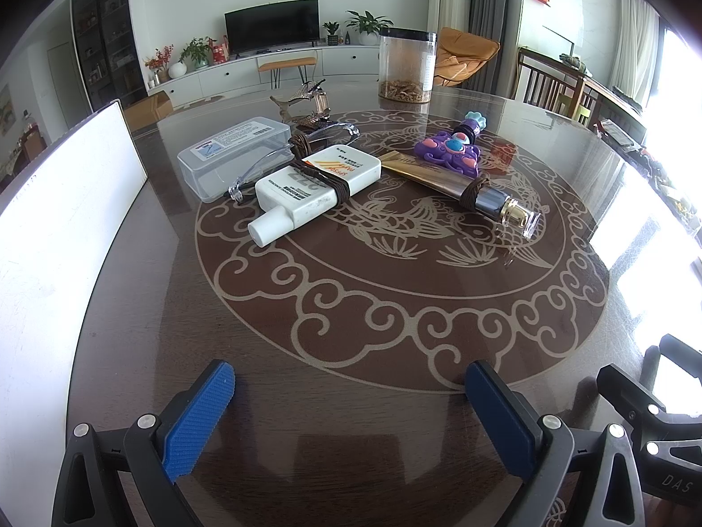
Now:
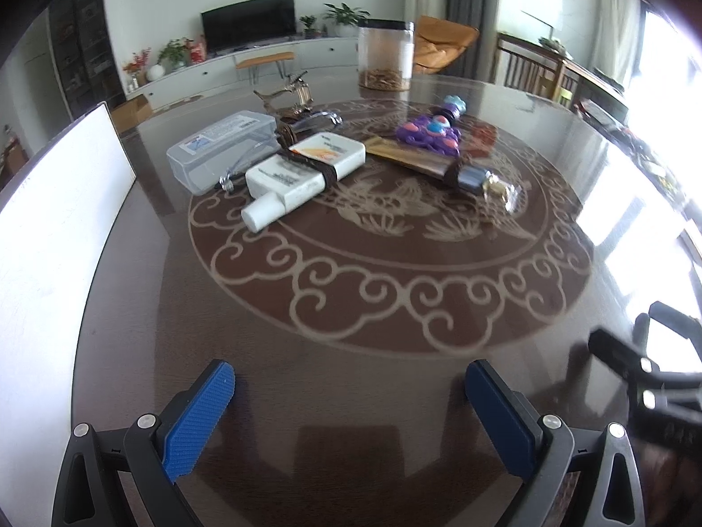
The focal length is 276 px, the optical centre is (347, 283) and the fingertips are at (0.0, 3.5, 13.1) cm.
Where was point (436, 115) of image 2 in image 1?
[456, 131]
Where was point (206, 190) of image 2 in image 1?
[215, 198]
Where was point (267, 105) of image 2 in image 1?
[283, 112]
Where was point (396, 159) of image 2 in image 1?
[413, 176]
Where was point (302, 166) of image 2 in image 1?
[314, 179]
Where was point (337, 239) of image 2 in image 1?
[346, 260]
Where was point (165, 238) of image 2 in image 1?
[173, 240]
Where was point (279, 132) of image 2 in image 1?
[293, 142]
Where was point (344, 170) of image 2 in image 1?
[358, 185]
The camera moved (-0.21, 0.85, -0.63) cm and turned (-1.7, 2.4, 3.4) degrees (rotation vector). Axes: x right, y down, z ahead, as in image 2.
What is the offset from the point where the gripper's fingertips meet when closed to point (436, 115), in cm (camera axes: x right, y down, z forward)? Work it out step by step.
Same point in image 1: (456, 131)
Lens distortion: too large to triangulate
Estimated depth ≈ 23.3 cm
Right of the camera ≈ 9.1 cm
Down from the camera ≈ -17.2 cm
From the fingertips = (right, down, depth) − fingertips = (9.1, -17.2, 23.3) − (0.0, 3.5, 13.1) = (9.1, -20.7, 10.2) cm
Is that point where the fingertips would close? no
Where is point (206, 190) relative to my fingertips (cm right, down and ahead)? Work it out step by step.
Same point in image 1: (215, 198)
Lens distortion: too large to triangulate
Estimated depth ≈ 19.3 cm
Right of the camera ≈ -11.4 cm
Down from the camera ≈ -7.5 cm
From the fingertips = (right, down, depth) − fingertips = (-11.4, -7.5, 19.3) − (0.0, 3.5, 13.1) = (-11.4, -11.0, 6.2) cm
Is that point where the fingertips would close? no
